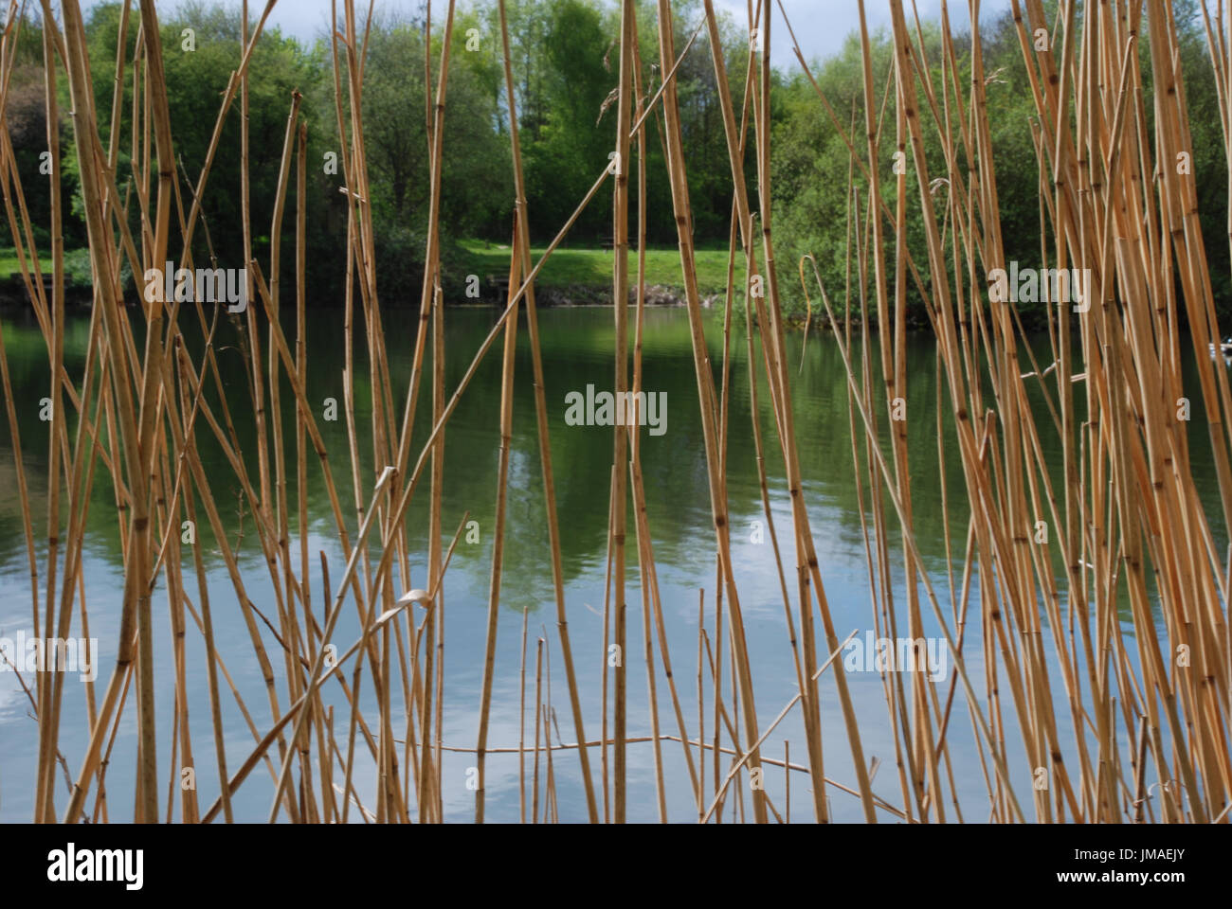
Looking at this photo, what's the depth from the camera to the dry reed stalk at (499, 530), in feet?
about 7.6 feet
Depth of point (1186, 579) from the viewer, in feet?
about 7.8 feet
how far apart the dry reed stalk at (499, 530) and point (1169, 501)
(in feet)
about 3.2 feet
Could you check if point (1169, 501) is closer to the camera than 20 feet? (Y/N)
Y
